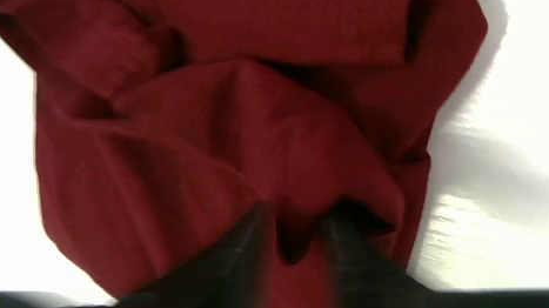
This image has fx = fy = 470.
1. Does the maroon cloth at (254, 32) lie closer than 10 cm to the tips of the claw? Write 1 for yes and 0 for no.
1
